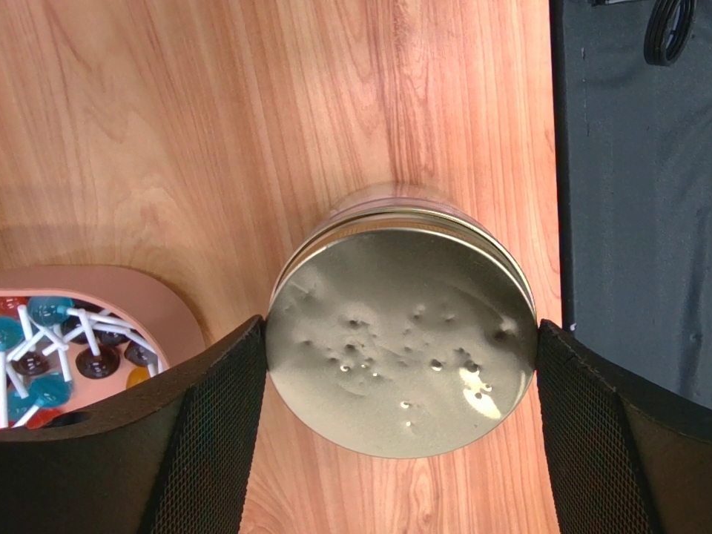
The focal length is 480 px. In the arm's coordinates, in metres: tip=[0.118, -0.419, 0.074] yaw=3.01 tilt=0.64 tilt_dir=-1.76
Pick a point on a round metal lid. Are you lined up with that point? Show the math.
Round metal lid: pixel (401, 342)
Where the gripper would land if it went straight down: (404, 332)
Offset right in the picture ≈ -0.001 m
Offset up in the picture ≈ 0.003 m
Picture right, in the arm's axes = (cos(yaw), sin(yaw)) = (cos(3.01), sin(3.01)) = (-0.991, 0.131)
Picture up, in the arm's axes = (-sin(yaw), cos(yaw)) = (-0.131, -0.991)
Move = offset right × picture right + offset up × picture up = -0.001 × (-0.991, 0.131) + 0.003 × (-0.131, -0.991) = (0.001, -0.003) m
Goal = tip + move = (0.118, -0.419) + (0.001, -0.003) = (0.119, -0.422) m
Distance to move = √(0.001² + (-0.003)²) = 0.003 m
Lined up (within 0.02 m)? 0.003 < 0.02, so yes
